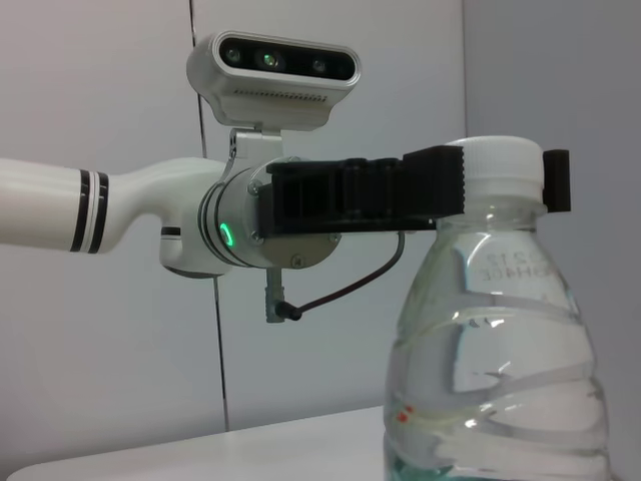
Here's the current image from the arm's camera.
depth to the spot at (190, 341): 77.7 cm
the spot at (301, 434) distance to camera: 75.0 cm
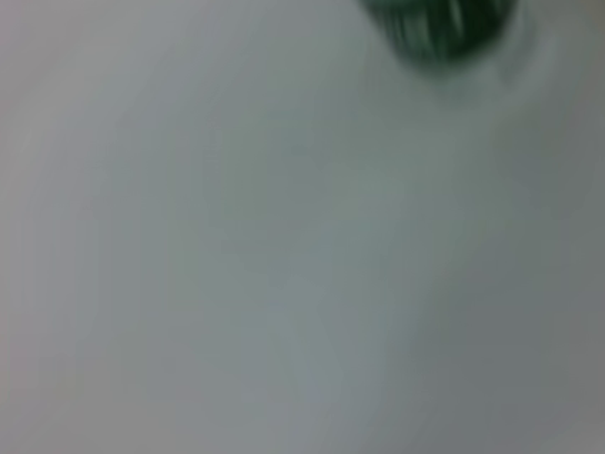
depth to the spot at (525, 194): 32.7 cm
the spot at (353, 102) distance to camera: 37.5 cm
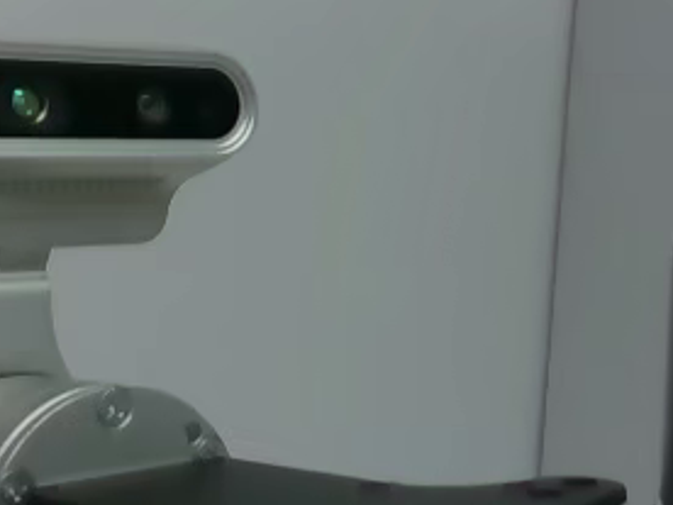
depth to the spot at (498, 450): 85.0 cm
the spot at (123, 357) distance to camera: 77.2 cm
